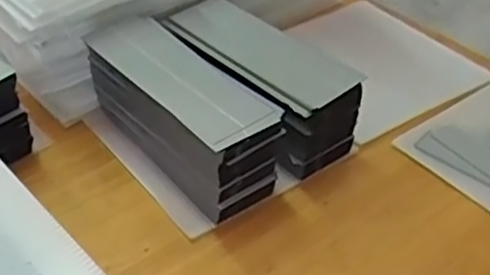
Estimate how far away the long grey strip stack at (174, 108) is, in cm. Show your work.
Opposite edges: (106, 28), (270, 194)
Actual size ≈ 17.3 cm
Apparent size = √((270 - 106)² + (194 - 28)²) = 233 px
Focal length ≈ 670 px
Distance from the camera = focal length · actual size / apparent size = 670 · 17.3 / 233 = 49.7 cm
